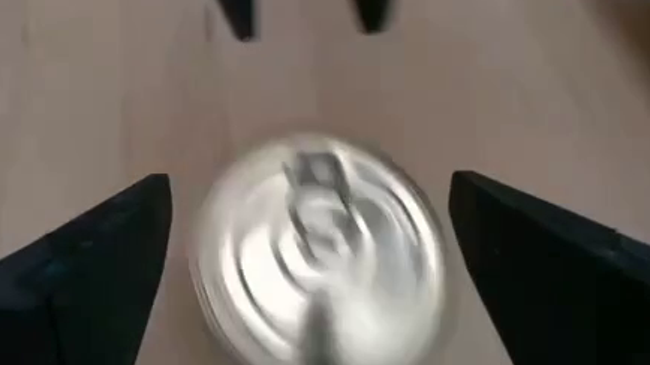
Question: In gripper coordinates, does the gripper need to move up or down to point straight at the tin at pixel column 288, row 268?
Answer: Down

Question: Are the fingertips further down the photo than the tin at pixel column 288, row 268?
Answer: No

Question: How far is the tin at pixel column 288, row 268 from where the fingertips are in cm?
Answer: About 9.1 centimetres

